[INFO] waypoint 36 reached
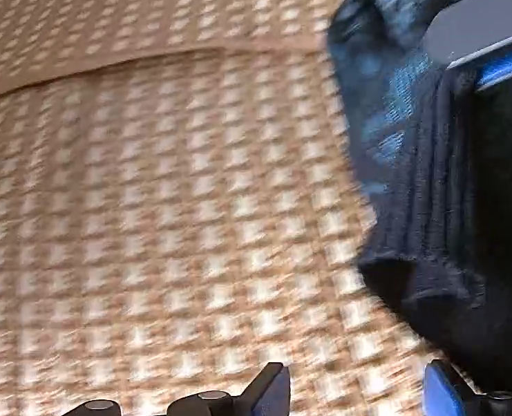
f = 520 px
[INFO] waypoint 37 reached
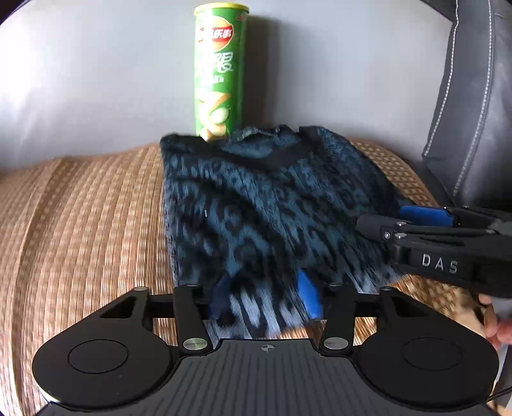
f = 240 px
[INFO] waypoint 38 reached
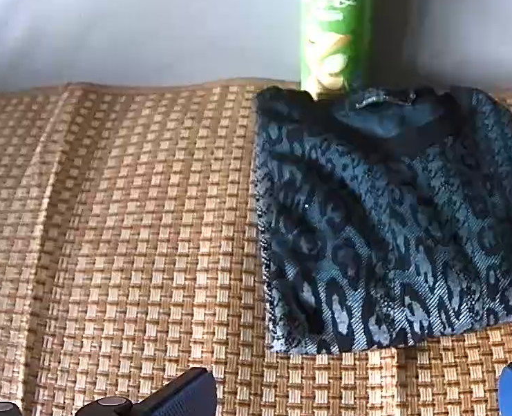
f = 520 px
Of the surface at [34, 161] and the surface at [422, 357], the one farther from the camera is the surface at [34, 161].
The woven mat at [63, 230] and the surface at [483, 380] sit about 37.1 centimetres from each other.
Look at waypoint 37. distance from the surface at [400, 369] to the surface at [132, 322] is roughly 8.0 centimetres
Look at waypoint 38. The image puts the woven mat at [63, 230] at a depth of 44.4 centimetres.
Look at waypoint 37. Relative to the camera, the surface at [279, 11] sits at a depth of 22.6 centimetres.
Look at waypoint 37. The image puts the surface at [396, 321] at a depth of 6.4 centimetres.
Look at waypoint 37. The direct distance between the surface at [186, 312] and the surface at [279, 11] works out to 34.1 centimetres.
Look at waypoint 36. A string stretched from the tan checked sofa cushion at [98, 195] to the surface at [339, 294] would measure 12.3 centimetres.
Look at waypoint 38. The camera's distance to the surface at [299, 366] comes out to 35.5 centimetres.
